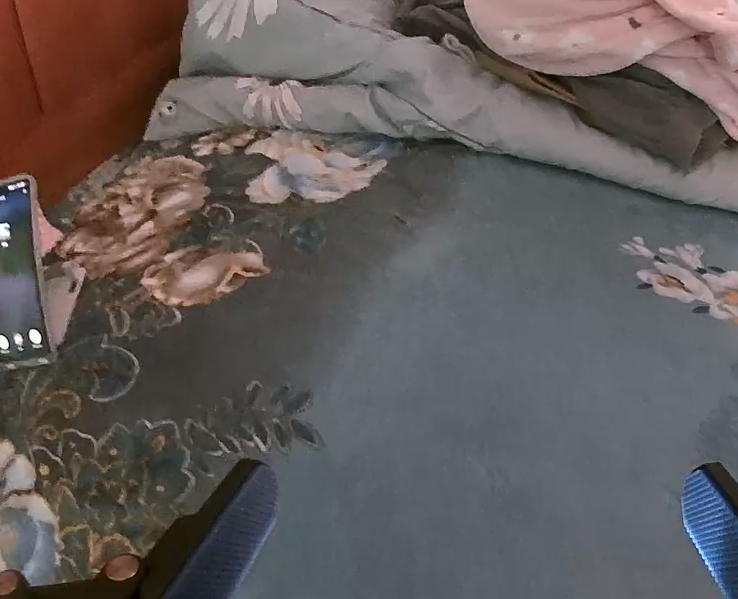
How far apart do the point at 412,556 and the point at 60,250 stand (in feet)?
1.657

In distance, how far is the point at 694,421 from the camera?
268 mm

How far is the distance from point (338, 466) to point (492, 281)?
196mm

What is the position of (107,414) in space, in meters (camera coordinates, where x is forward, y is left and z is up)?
(0.333, 0.207, -0.084)

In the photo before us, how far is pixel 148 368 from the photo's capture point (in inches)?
14.32

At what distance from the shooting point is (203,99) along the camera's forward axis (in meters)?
0.617

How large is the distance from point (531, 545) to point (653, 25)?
47.9cm

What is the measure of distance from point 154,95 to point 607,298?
0.710 meters

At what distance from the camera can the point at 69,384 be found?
14.05 inches

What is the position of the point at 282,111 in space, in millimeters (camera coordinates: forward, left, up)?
(595, 120, 240)

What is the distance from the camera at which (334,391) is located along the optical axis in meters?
0.331

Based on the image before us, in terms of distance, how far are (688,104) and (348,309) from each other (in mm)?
410

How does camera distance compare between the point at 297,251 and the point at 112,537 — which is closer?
the point at 112,537

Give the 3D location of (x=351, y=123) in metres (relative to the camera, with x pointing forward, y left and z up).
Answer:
(0.571, 0.028, 0.213)

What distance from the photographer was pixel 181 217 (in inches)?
20.02

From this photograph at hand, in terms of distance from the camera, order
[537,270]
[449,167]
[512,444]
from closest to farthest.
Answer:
1. [512,444]
2. [537,270]
3. [449,167]

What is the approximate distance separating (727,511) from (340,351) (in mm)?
297

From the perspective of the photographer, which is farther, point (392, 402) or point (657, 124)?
point (657, 124)

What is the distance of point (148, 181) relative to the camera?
572 millimetres

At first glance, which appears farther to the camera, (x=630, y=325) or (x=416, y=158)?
(x=416, y=158)

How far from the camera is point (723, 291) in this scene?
0.346 metres

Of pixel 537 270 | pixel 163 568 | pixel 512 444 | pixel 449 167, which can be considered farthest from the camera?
pixel 449 167

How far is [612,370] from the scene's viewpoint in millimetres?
311
